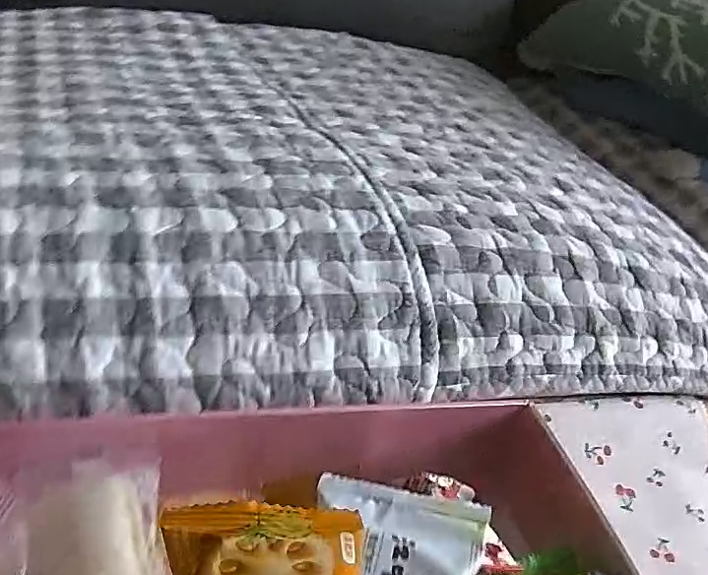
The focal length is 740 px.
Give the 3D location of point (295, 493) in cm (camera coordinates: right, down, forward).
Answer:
(-2.2, 8.0, 27.8)

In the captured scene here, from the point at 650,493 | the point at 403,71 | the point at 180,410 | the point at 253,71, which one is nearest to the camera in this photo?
the point at 180,410

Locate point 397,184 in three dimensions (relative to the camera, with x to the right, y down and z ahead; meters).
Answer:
(0.025, -0.059, 0.417)

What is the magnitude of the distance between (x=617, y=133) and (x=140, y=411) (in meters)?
0.620

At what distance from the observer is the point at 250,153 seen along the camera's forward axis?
39.4 centimetres

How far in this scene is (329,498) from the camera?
0.248 meters

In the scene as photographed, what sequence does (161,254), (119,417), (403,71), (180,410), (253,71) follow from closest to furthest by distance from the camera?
(119,417) → (180,410) → (161,254) → (253,71) → (403,71)

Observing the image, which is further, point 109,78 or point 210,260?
point 109,78

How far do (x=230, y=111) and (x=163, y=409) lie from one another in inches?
9.61

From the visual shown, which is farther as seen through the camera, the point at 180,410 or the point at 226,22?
the point at 226,22

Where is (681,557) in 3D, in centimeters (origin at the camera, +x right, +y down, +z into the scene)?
(16.5, 12.2, 31.6)

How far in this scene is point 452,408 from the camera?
0.979 feet

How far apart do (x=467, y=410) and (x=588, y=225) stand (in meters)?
0.199

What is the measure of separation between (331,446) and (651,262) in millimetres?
267

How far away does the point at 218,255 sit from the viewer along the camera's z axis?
0.315 meters

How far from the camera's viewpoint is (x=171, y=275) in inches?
11.89

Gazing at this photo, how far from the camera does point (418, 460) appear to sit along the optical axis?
304 millimetres

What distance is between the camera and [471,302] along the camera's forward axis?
0.361 m

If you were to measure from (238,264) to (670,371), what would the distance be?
0.253 metres

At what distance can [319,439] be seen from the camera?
28.0 centimetres

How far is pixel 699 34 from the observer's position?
632 millimetres

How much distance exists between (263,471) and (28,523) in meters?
0.098

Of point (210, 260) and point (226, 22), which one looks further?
point (226, 22)
